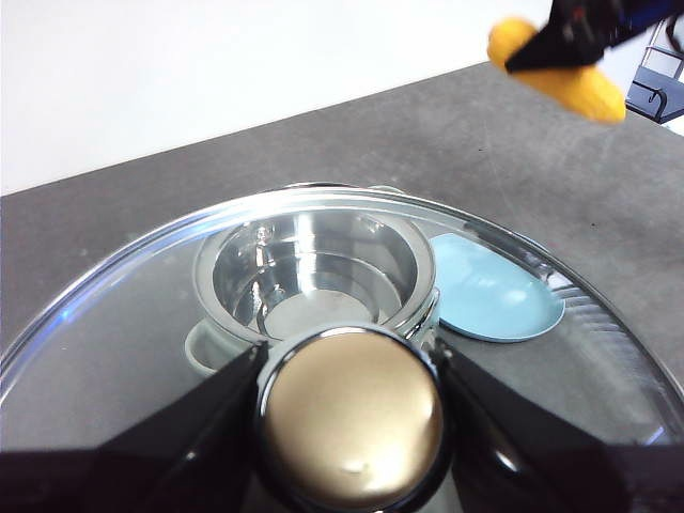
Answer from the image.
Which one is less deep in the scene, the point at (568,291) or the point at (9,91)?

point at (568,291)

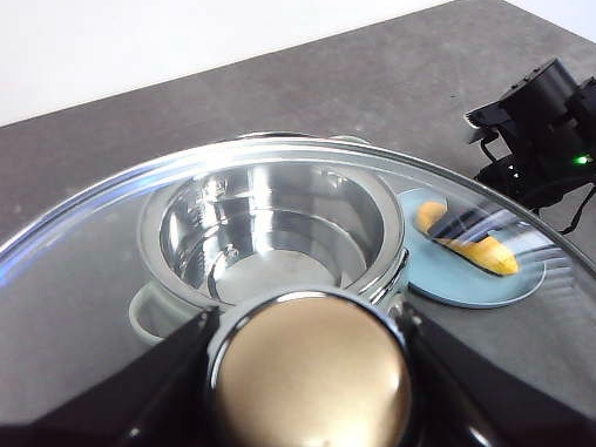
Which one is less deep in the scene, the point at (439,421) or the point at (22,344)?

point at (439,421)

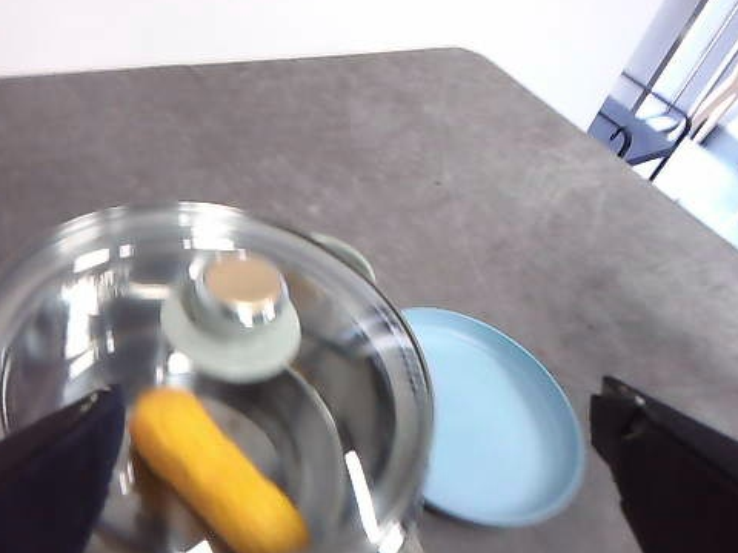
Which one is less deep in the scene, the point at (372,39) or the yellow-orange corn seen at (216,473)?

yellow-orange corn seen at (216,473)

